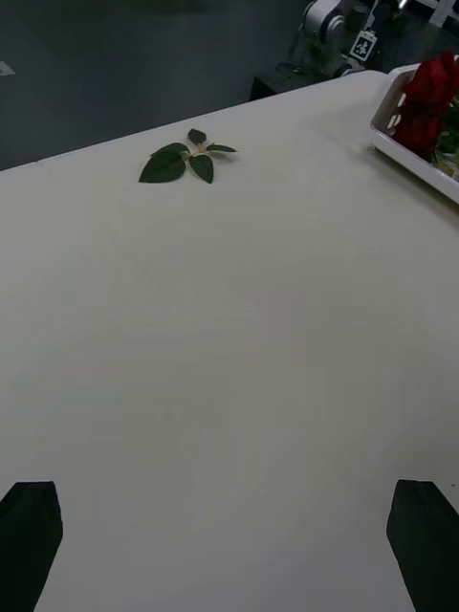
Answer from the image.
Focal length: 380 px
What is the distance between the camera and point column 310, row 396? No need to be exact.

14 in

Can you tell if the red flowers at column 425, row 100 is more than 40 in away from the camera?

No

I want to know how far point column 185, row 216 is from the camera. No need to be exact.

19 in

depth from camera for point column 391, row 478
No need to be exact.

13 in

Estimate the distance that separates the red flowers at column 425, row 100 and point column 441, row 211. No need to be exact.

7 in

Point column 281, row 486 — depth? No need to be exact.

12 in

Does the camera see point column 441, row 211 from a shorter distance than point column 225, row 482?

No

